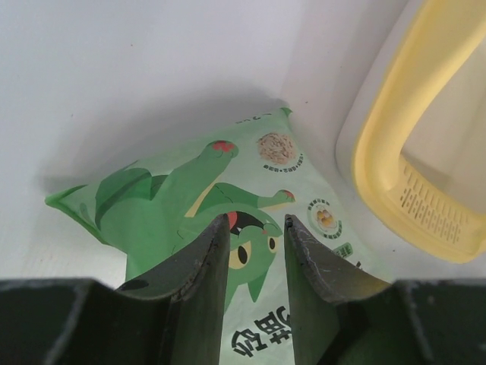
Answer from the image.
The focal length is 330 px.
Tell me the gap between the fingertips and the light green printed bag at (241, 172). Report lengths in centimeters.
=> About 13.3 cm.
